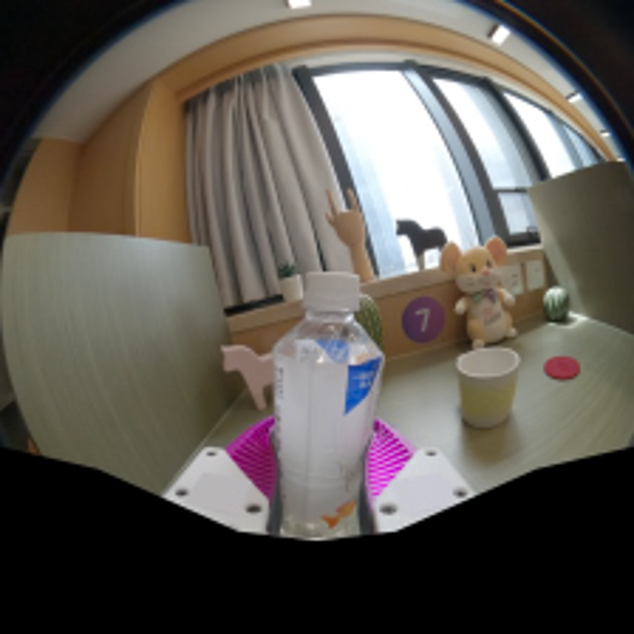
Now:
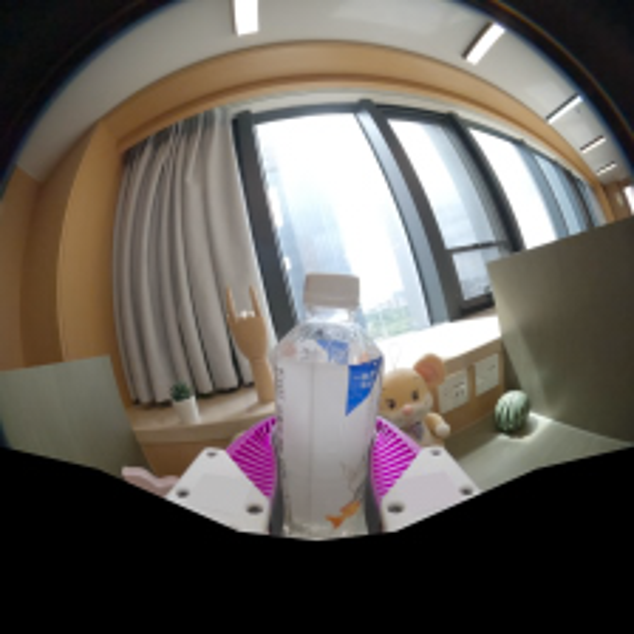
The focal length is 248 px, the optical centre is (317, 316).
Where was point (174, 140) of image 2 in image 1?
[239, 88]
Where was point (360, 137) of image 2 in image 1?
[409, 91]
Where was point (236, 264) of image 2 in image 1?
[320, 182]
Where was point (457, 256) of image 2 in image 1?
[502, 195]
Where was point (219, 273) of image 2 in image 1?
[305, 188]
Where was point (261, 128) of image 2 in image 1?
[319, 81]
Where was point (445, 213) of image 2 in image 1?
[490, 160]
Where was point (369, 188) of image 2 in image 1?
[423, 132]
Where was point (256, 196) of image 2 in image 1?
[326, 133]
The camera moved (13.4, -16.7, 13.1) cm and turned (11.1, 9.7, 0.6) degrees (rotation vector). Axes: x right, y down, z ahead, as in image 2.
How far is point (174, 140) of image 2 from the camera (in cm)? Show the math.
In image 1: (239, 88)
Lens distortion: too large to triangulate
Estimated depth ≈ 81.8 cm
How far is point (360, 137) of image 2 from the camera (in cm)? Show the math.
In image 1: (409, 91)
Lens distortion: too large to triangulate
Estimated depth ≈ 120.4 cm
